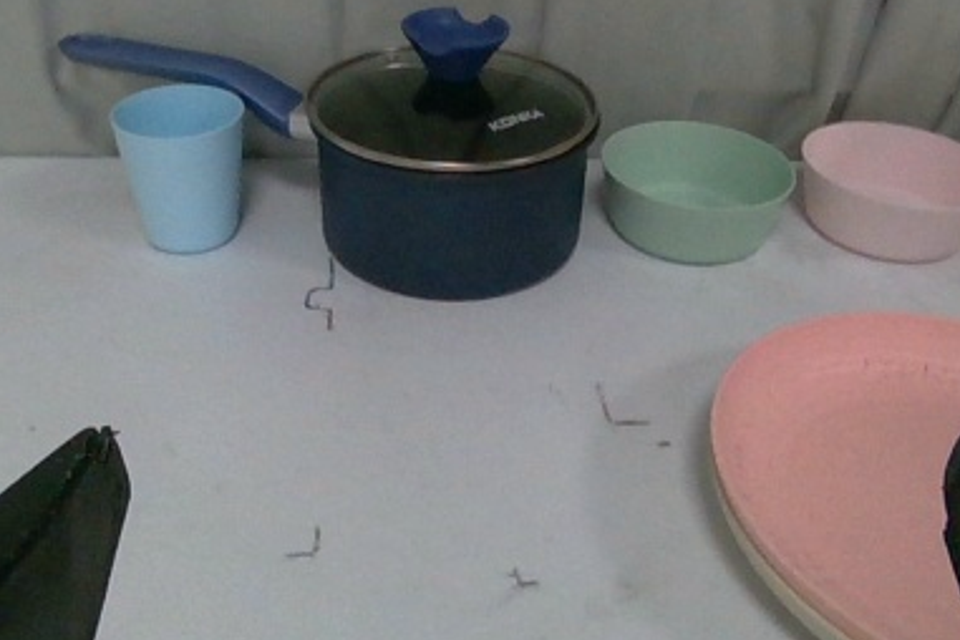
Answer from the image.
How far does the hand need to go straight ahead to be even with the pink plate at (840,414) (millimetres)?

approx. 288 millimetres

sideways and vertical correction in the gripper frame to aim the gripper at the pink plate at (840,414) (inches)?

right by 7.4 inches / down by 9.6 inches

